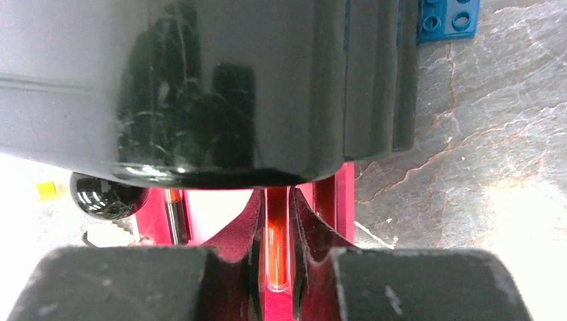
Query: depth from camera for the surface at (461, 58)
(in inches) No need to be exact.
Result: It's 7 inches away.
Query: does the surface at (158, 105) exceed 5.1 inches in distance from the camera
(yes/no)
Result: No.
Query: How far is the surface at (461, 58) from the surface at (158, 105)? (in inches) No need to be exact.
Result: About 8 inches.
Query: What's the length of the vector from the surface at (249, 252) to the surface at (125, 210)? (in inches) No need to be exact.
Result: Roughly 3 inches.
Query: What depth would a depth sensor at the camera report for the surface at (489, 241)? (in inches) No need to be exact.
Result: It's about 7 inches away.
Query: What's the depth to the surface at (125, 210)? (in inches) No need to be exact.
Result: 5 inches.
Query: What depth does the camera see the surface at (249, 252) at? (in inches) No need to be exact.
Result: The depth is 3 inches.
